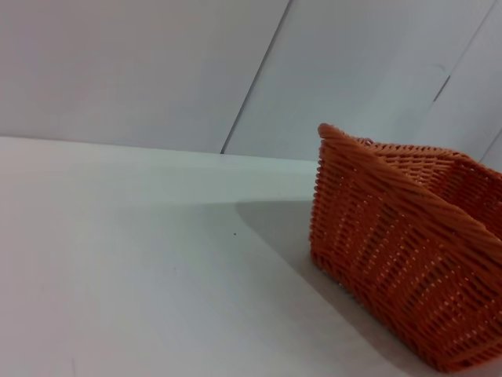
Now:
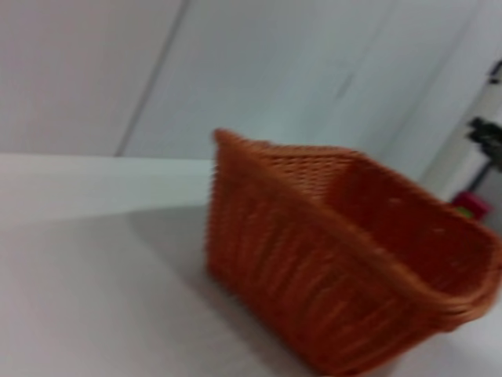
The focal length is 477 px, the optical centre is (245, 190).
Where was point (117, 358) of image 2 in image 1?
[241, 328]
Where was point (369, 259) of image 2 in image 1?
[486, 247]
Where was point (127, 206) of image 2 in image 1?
[235, 200]
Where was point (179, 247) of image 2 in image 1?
[284, 237]
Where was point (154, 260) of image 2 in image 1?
[264, 247]
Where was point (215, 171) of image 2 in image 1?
[320, 165]
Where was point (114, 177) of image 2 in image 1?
[221, 174]
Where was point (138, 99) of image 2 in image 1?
[244, 101]
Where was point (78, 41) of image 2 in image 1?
[196, 48]
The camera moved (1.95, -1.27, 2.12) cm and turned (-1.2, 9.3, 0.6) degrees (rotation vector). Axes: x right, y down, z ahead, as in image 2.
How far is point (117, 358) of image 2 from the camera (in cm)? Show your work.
In image 1: (241, 328)
Lens distortion: small
With the camera's turn undone = (241, 328) rotated by (1.2, -9.3, -0.6) degrees = (164, 320)
Parallax in x = 164 - 117 = 47 px
Pixels from centre = 164 - 245 = -81 px
Depth = (focal length * move right - pixels from centre * move ahead) / parallax = (477 * 1.95 - (-81) * 2.12) / 47 = (930.15 - (-171.72)) / 47 = 1101.87 / 47 = 23.4 cm
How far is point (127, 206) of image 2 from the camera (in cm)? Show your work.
In image 1: (235, 200)
Lens distortion: small
With the camera's turn undone = (235, 200) rotated by (1.2, -9.3, -0.6) degrees = (157, 191)
Parallax in x = 157 - 127 = 30 px
Pixels from centre = 157 - 245 = -88 px
Depth = (focal length * move right - pixels from centre * move ahead) / parallax = (477 * 1.95 - (-88) * 2.12) / 30 = (930.15 - (-186.56)) / 30 = 1116.71 / 30 = 37.2 cm
